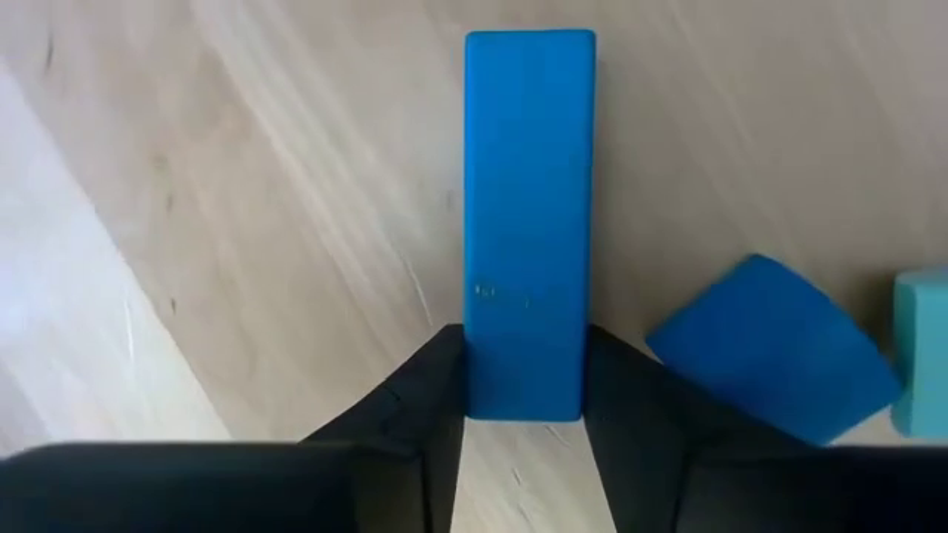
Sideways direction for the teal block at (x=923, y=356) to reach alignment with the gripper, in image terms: left.
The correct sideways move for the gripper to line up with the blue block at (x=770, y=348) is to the right.
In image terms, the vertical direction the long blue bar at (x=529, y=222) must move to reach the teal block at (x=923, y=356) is down.
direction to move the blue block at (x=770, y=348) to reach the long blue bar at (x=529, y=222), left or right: left
